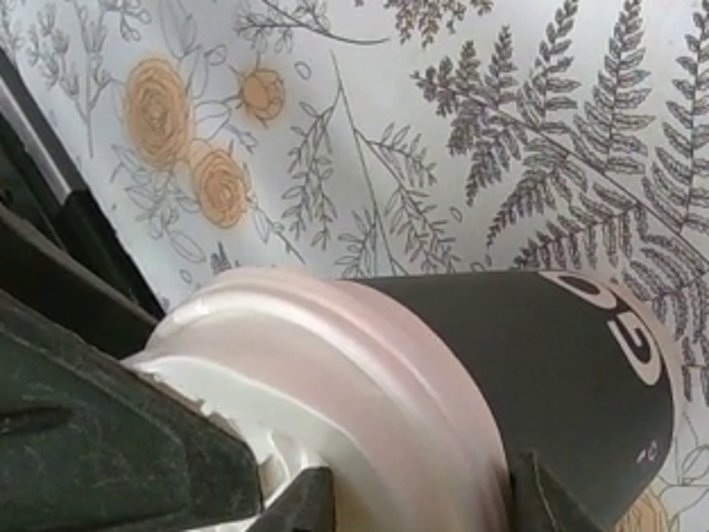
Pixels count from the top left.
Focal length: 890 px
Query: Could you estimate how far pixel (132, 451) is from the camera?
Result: about 15.2 cm
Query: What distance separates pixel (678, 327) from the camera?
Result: about 21.6 cm
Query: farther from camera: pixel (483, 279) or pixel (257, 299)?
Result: pixel (483, 279)
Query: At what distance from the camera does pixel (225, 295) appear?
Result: about 15.6 cm
